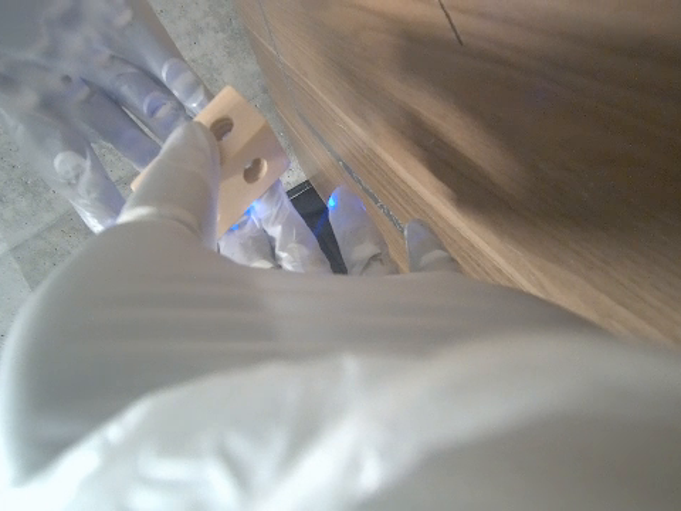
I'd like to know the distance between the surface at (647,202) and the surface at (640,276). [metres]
around 0.029 m
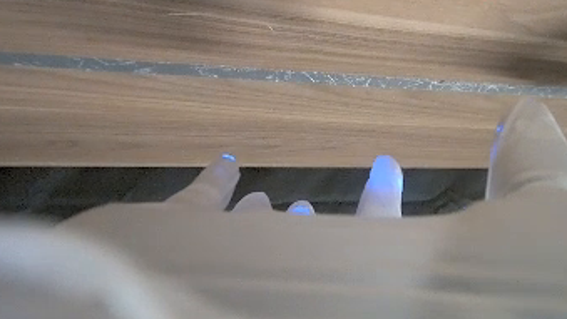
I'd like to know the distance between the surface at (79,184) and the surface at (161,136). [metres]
around 0.163 m
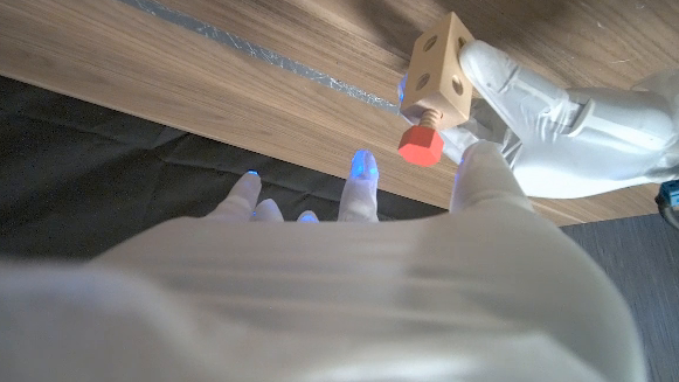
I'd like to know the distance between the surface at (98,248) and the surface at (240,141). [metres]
around 0.269 m
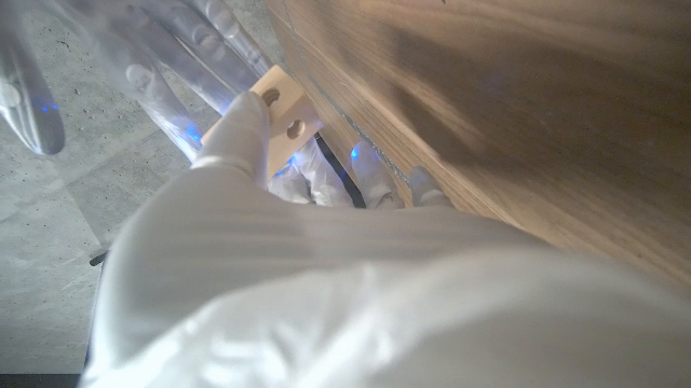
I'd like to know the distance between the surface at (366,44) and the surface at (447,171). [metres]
around 0.135 m
